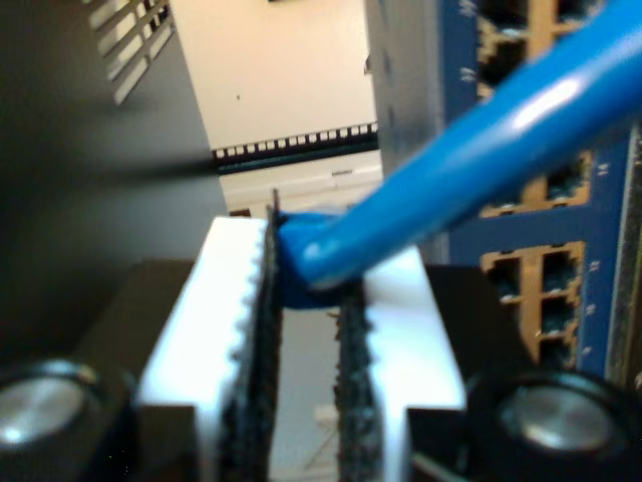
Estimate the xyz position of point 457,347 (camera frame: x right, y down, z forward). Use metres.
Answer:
(0.016, 0.013, 0.076)

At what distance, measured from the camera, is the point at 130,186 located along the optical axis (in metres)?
0.378

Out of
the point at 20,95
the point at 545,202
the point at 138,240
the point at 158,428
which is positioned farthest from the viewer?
the point at 138,240

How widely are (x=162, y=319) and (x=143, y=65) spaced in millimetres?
397

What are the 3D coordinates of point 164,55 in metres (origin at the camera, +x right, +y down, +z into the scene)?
(-0.131, -0.146, 0.492)

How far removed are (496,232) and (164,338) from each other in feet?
0.306

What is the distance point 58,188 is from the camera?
0.287 meters

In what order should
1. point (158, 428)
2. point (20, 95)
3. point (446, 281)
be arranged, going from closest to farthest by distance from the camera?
1. point (158, 428)
2. point (446, 281)
3. point (20, 95)

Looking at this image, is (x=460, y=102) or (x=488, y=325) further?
(x=460, y=102)

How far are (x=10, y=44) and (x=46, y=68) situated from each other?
0.029 m

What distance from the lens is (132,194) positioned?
381 mm

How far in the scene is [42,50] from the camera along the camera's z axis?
0.943 feet

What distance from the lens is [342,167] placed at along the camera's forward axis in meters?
2.636

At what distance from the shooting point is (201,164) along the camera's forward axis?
56.6cm

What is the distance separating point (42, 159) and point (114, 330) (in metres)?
0.229

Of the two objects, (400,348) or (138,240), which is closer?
(400,348)

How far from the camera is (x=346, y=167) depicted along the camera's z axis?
2633 millimetres

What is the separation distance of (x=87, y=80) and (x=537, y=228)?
0.899 feet

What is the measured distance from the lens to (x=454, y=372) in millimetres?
71

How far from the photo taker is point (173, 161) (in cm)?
47.6

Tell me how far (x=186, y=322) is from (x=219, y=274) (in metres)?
0.012

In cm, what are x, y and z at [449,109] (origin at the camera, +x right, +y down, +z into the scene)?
(2.9, -3.1, 14.5)

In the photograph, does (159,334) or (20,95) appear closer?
(159,334)
